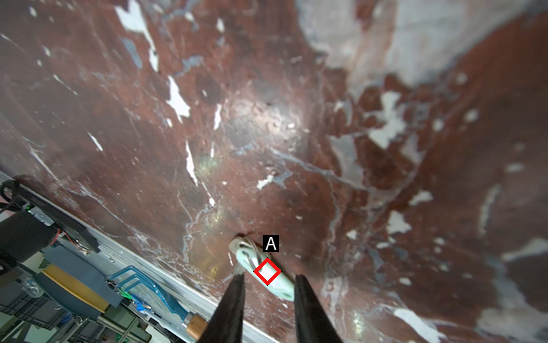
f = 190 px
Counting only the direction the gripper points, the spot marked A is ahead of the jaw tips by 1.2 centimeters.
